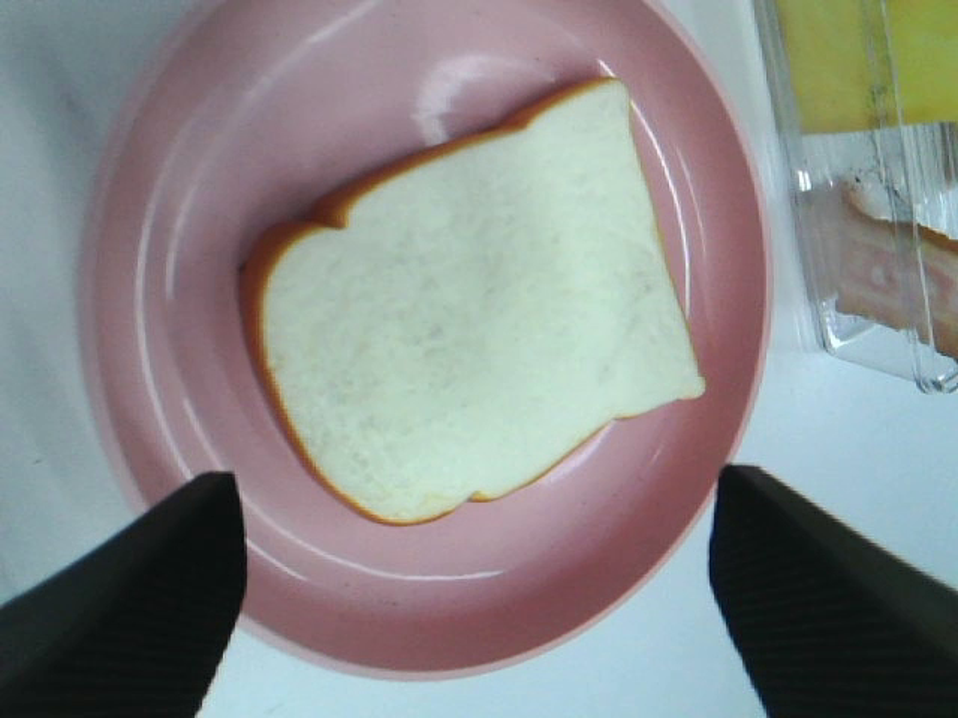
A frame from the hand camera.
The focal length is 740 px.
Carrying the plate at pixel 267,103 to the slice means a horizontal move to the right in the frame.
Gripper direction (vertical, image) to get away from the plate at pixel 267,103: down.
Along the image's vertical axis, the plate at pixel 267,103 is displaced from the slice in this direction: up.
